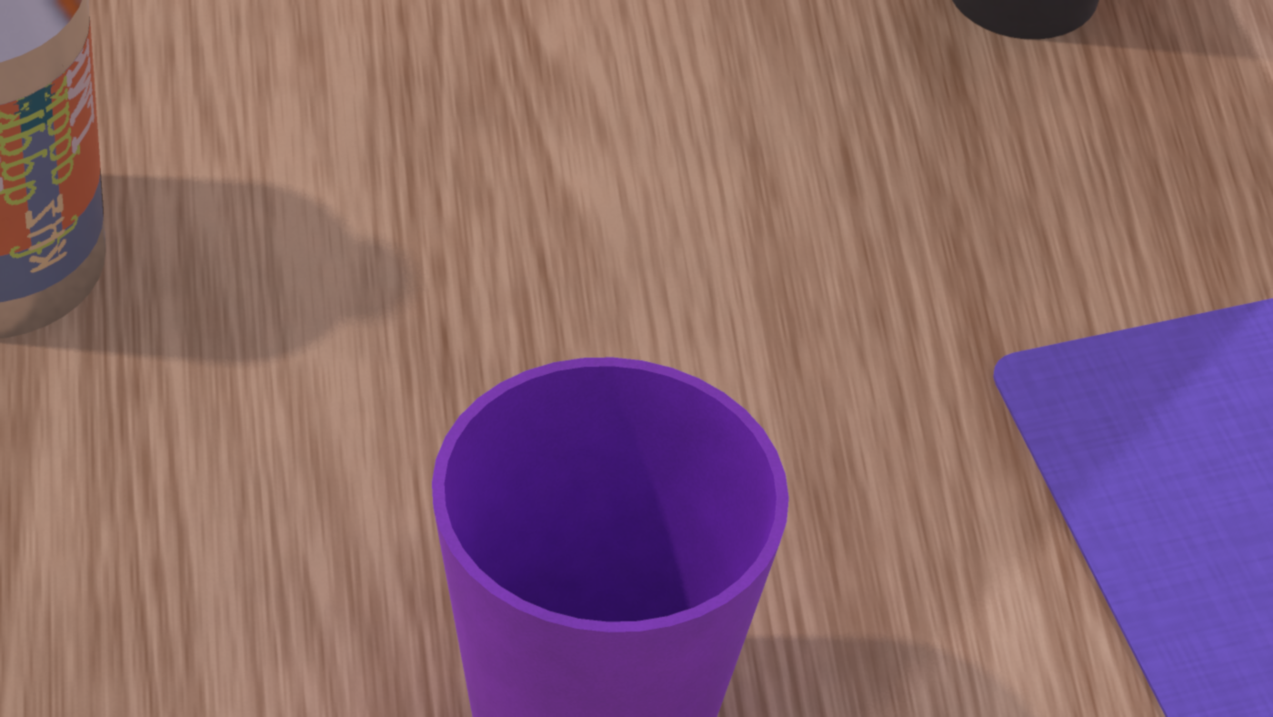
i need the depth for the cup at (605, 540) 95.8cm
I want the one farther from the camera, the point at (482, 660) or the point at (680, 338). the point at (680, 338)
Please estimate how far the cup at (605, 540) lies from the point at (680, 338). 11.5cm
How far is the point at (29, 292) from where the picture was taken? 103.4cm
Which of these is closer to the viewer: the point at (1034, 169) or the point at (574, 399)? the point at (574, 399)
